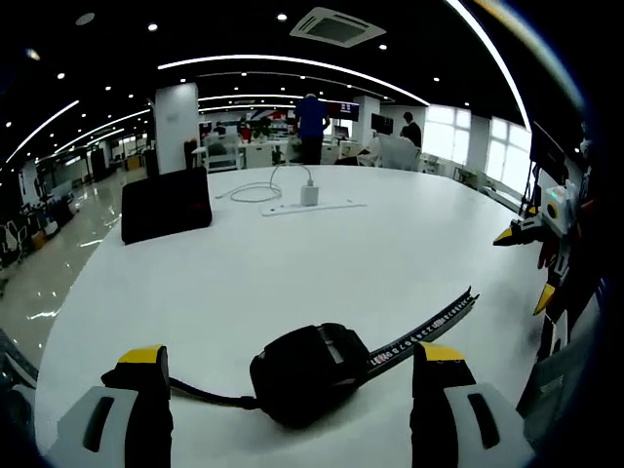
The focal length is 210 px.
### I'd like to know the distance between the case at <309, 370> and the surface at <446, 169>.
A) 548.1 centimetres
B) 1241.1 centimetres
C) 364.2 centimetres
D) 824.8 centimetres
A

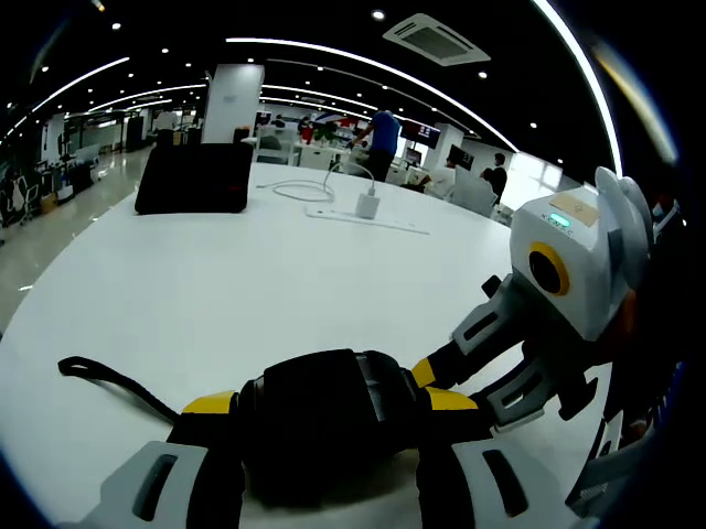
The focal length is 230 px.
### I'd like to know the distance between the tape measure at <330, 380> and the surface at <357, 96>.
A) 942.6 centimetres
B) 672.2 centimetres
B

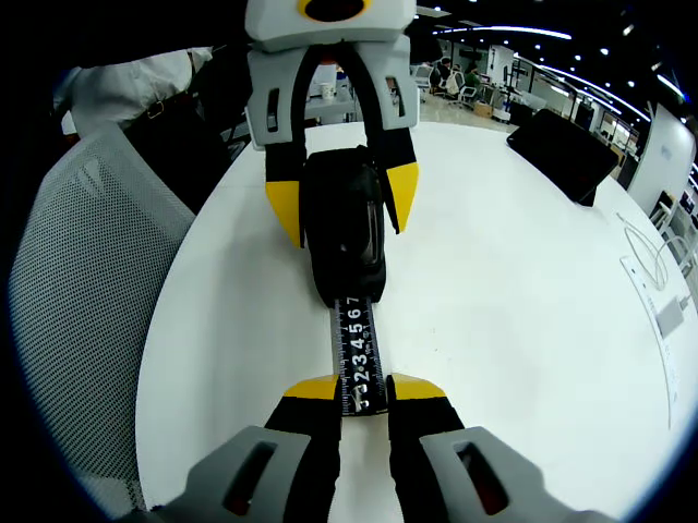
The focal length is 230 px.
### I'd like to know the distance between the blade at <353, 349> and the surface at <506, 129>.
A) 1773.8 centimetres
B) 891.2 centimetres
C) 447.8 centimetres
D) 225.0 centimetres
C

